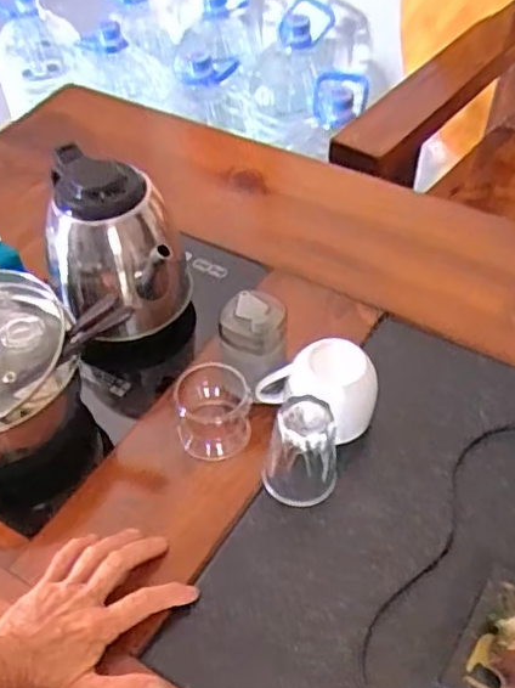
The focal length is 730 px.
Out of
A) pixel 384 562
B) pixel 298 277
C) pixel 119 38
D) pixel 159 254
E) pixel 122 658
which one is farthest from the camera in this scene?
pixel 119 38

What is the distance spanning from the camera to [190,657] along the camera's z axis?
0.494 metres

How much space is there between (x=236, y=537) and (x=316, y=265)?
1.125 ft

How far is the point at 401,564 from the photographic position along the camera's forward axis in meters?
0.544

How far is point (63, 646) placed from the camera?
46.7 cm

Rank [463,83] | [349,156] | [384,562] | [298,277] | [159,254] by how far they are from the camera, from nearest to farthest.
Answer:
[384,562]
[159,254]
[298,277]
[349,156]
[463,83]

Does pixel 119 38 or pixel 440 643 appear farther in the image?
pixel 119 38

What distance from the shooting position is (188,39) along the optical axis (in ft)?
6.746

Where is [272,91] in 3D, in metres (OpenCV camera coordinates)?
(0.036, -0.647, 1.956)

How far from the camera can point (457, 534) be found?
1.841 ft

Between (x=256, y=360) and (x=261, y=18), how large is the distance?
1597 mm

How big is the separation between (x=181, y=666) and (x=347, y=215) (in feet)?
1.832

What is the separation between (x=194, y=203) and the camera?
0.868 metres

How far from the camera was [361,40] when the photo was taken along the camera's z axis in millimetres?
1977

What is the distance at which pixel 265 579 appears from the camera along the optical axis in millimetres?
535

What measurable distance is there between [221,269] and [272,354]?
0.647 feet

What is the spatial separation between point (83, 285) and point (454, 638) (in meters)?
0.430

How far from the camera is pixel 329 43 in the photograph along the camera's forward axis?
191.3 centimetres

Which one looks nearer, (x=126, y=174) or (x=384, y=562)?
(x=384, y=562)

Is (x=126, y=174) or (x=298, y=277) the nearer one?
(x=126, y=174)

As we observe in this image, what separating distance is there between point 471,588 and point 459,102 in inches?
34.95

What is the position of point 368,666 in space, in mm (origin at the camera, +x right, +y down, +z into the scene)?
(78, 225, 494)

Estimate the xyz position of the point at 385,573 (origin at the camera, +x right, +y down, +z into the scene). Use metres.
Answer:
(0.096, 0.172, 0.540)
